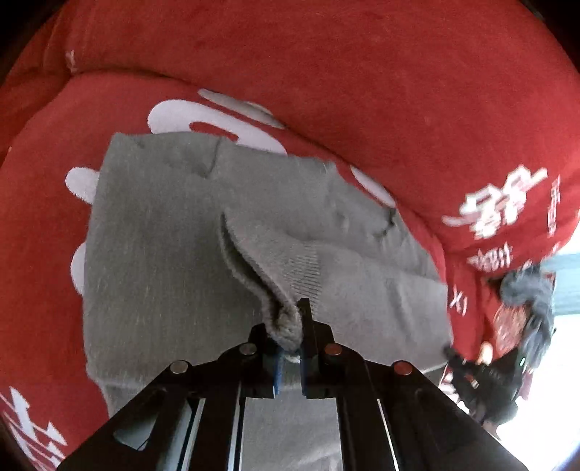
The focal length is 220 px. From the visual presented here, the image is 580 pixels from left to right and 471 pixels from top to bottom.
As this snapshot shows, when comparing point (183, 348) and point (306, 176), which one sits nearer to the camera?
point (183, 348)

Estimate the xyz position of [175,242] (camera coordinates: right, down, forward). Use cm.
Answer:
(-7.5, -0.3, 13.0)

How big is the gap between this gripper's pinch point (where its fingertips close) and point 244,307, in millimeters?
37

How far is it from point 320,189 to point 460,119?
0.15 meters

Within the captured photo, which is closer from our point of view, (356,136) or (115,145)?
(115,145)

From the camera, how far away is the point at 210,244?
0.469 ft

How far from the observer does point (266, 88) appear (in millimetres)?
146

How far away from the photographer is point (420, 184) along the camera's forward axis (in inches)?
8.95

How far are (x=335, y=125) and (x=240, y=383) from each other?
7.82 inches

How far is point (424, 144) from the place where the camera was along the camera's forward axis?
0.536ft

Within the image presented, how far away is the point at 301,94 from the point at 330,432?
0.30 m

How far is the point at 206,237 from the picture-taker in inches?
5.60

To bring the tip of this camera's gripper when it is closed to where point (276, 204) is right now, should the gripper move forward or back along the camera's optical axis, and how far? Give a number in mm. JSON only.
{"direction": "forward", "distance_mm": 52}

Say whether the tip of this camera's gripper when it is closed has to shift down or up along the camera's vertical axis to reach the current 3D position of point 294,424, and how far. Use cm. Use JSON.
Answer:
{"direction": "down", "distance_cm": 11.6}

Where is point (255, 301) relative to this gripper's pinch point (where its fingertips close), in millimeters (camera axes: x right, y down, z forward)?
(-26, 4, 23)

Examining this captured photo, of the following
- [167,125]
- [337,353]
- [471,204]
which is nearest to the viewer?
[337,353]

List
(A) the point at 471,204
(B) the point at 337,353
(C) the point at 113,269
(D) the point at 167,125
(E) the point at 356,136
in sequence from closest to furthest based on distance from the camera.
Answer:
1. (B) the point at 337,353
2. (C) the point at 113,269
3. (D) the point at 167,125
4. (E) the point at 356,136
5. (A) the point at 471,204

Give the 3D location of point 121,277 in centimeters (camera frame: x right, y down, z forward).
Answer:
(-10.4, 1.9, 10.7)

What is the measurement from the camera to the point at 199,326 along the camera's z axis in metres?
0.13

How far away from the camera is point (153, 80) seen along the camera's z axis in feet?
0.46

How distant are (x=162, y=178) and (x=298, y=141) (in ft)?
0.49

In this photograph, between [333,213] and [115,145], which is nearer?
[115,145]

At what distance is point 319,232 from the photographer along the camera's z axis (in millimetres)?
202

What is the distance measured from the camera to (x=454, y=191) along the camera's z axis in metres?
0.22

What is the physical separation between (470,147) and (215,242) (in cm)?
24.3

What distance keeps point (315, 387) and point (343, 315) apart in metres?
0.12

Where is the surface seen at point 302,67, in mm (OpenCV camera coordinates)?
(7, -123, 118)
